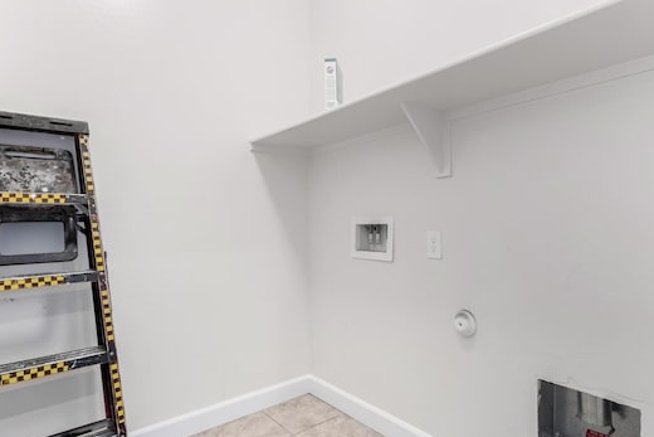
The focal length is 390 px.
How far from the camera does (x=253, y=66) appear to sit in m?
2.21

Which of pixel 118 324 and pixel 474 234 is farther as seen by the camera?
pixel 118 324

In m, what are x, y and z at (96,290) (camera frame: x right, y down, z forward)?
(-0.89, 0.28, 1.59)

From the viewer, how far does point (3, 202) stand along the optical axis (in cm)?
141

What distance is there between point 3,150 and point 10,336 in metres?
0.70

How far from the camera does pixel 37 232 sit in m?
1.62

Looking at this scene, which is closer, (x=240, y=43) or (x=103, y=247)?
(x=103, y=247)

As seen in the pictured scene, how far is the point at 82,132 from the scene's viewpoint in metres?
1.65

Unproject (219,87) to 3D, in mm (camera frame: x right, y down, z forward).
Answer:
(-555, -684, 2090)

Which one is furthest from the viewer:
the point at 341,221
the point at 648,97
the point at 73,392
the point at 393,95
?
the point at 341,221

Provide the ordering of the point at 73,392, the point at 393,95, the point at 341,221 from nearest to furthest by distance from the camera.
the point at 393,95
the point at 73,392
the point at 341,221

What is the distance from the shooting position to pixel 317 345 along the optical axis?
233cm

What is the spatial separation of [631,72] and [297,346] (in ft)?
6.66

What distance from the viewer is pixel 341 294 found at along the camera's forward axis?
2144 millimetres

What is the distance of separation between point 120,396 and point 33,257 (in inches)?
23.9

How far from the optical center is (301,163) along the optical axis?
2360mm

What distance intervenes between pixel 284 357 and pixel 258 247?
660mm

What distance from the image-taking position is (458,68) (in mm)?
1130

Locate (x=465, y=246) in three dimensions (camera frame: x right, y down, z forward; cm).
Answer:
(54, 11, 148)

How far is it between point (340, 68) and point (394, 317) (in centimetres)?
134

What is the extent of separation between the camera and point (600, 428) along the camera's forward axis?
1.16m

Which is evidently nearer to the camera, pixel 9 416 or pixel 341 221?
pixel 9 416

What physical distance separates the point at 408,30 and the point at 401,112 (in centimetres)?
51
